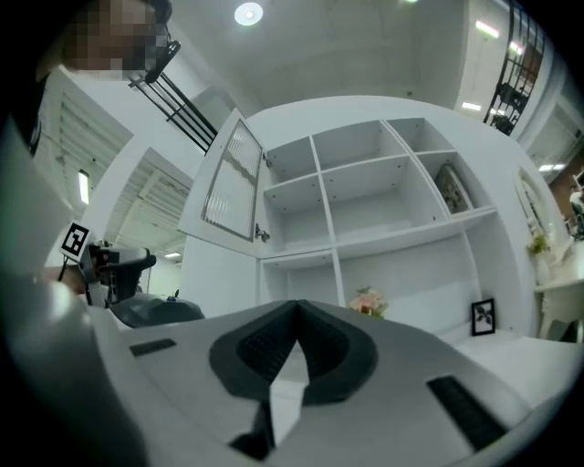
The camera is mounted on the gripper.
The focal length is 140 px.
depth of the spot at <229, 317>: 7.3 cm
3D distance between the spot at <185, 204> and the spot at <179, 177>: 172.0 cm
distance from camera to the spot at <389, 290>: 50.6 cm
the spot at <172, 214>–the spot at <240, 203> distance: 317.0 cm
